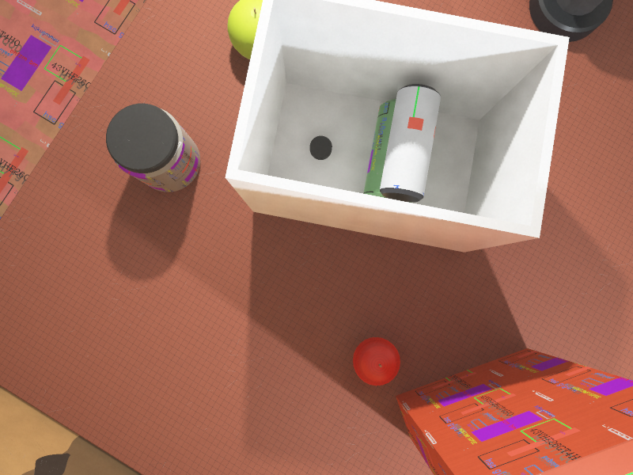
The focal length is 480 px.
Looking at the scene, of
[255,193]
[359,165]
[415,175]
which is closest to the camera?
[255,193]

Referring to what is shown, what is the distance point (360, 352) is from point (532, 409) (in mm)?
217

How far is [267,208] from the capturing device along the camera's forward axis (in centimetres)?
60.7

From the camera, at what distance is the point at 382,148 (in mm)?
617

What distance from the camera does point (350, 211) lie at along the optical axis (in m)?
0.51

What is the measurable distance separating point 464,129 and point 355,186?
0.579 feet

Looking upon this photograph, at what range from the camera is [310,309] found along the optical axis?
657 millimetres

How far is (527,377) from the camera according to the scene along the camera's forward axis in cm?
54.4

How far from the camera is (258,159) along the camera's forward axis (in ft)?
1.85

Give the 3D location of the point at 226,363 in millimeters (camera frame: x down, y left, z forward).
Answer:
(171, 122, 649)

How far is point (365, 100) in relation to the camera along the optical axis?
68.2cm

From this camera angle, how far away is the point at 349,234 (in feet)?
2.19

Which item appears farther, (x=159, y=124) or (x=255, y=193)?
(x=159, y=124)

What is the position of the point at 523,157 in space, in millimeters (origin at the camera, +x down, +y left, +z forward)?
(-84, -215, 498)

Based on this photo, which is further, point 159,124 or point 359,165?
point 359,165

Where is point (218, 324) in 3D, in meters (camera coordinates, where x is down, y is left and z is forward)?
(0.119, 0.134, 0.654)

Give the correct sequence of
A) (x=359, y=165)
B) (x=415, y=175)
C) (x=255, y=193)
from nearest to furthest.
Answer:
(x=255, y=193)
(x=415, y=175)
(x=359, y=165)

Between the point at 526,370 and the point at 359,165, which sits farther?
the point at 359,165

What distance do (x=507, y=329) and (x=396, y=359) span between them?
0.17 m

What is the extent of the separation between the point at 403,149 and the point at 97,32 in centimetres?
140.4

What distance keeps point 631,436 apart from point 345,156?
45.7cm

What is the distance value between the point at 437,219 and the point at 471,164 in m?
0.26

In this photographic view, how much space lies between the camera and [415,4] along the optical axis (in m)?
0.70
